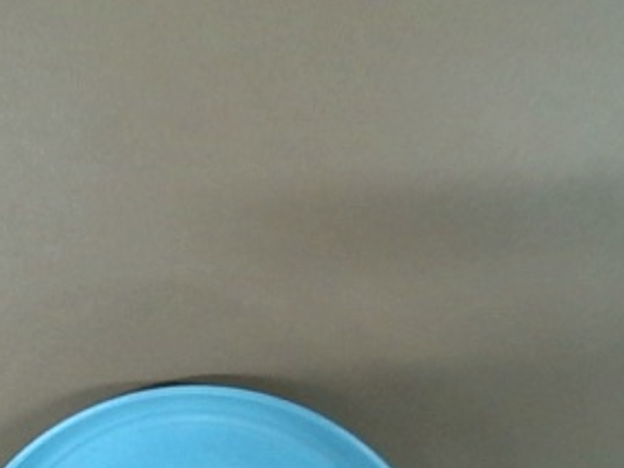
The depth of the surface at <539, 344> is 36 centimeters.
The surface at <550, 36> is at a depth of 35 centimeters.
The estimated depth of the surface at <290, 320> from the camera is 35 centimeters.
